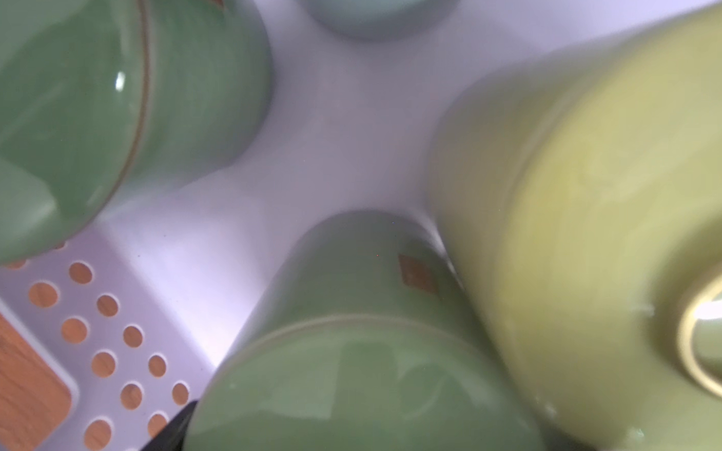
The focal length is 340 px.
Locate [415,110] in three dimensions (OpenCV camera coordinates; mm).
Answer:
(22, -43, 134)

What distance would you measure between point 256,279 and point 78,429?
0.240 feet

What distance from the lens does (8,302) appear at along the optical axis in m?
0.114

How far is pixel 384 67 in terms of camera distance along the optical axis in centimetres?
12.9

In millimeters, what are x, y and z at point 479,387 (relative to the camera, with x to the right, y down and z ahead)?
(20, 26, 60)

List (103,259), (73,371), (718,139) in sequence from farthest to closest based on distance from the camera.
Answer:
1. (103,259)
2. (73,371)
3. (718,139)

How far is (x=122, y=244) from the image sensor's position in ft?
0.512

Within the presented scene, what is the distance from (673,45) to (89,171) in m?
0.091

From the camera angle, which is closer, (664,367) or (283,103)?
(664,367)

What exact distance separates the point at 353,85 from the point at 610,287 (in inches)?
4.28

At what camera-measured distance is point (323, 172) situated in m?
0.143

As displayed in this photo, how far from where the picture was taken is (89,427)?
0.119 metres

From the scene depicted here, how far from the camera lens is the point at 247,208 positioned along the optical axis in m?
0.149

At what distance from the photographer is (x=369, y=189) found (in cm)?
14.4

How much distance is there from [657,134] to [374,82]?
0.101 m

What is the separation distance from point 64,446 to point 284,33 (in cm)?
14.7

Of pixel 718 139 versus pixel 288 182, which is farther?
pixel 288 182

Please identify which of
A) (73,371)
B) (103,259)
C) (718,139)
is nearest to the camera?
(718,139)

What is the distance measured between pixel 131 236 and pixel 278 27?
106 mm

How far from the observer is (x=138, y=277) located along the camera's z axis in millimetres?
160

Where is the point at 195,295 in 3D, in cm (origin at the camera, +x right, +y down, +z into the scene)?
(-7.7, 3.0, 16.3)

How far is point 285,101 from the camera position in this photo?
0.135 metres

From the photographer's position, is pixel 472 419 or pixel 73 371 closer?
pixel 472 419
